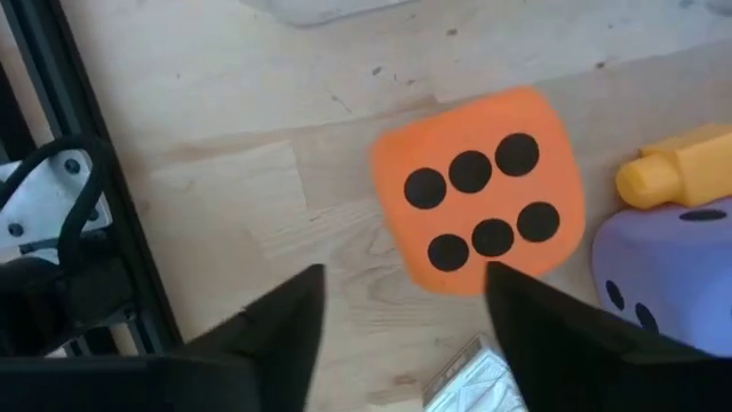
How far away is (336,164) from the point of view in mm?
232

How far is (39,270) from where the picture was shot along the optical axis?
0.18 metres

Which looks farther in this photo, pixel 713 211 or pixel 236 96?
pixel 236 96

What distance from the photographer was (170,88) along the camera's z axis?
23.5 centimetres

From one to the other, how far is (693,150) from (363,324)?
21.1 centimetres

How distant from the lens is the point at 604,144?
0.680 feet

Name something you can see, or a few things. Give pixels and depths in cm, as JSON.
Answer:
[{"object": "orange foam die", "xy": [480, 188], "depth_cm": 14.4}]

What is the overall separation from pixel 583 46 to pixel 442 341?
0.20 meters

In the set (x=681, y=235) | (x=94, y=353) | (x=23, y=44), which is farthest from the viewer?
(x=94, y=353)

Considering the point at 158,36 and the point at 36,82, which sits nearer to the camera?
the point at 36,82

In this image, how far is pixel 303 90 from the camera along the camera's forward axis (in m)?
0.22

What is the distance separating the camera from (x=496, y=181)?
0.14 meters

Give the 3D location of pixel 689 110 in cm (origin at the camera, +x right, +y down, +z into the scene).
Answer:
(17.2, -5.3, 19.7)

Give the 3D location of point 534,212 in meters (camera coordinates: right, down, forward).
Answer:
(0.064, 0.001, 0.144)

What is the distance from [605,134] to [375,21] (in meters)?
0.14

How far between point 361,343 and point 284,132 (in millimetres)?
154

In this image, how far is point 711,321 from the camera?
15.2 centimetres

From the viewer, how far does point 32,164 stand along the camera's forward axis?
0.670 feet
